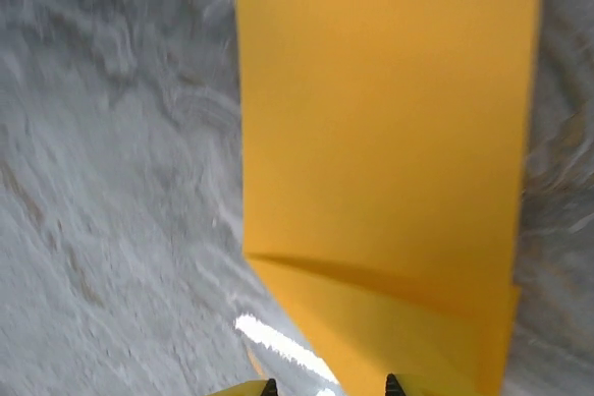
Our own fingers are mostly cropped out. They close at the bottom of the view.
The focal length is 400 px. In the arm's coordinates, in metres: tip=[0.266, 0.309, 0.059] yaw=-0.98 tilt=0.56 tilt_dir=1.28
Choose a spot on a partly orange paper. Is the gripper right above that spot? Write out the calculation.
Partly orange paper: pixel (385, 107)
Spot straight below the gripper: (378, 347)
Gap right in the image ≈ 0.005 m
Gap up in the image ≈ 0.079 m
Image right, in the arm's axes = (cos(yaw), sin(yaw)) = (cos(-0.98), sin(-0.98)) = (0.557, -0.830)
Image up, in the arm's axes = (-sin(yaw), cos(yaw)) = (0.830, 0.557)
Move = gap right × image right + gap up × image up = 0.005 × (0.557, -0.830) + 0.079 × (0.830, 0.557) = (0.068, 0.040) m
New position = tip + move = (0.266, 0.309) + (0.068, 0.040) = (0.334, 0.349) m
Distance to move = √(0.068² + 0.040²) = 0.079 m
Lined up (within 0.02 m)? 0.079 ≥ 0.02, so no
